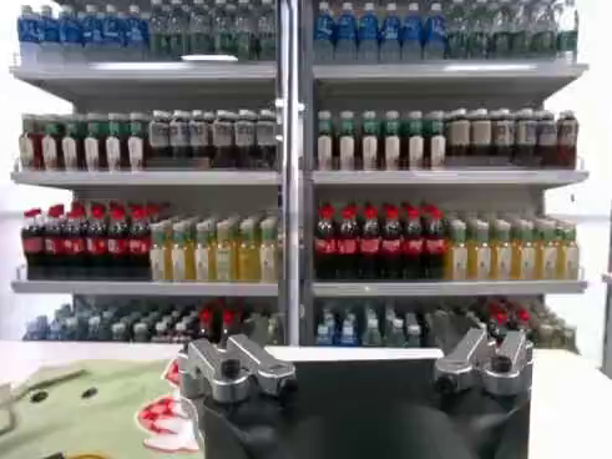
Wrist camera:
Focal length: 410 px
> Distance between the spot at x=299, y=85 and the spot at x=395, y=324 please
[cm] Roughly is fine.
80
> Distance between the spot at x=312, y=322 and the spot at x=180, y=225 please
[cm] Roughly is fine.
54
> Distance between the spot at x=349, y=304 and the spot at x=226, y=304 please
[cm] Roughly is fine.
45
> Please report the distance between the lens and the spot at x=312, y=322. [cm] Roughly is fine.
131
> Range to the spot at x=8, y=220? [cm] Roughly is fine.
210
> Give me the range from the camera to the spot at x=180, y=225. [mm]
1368
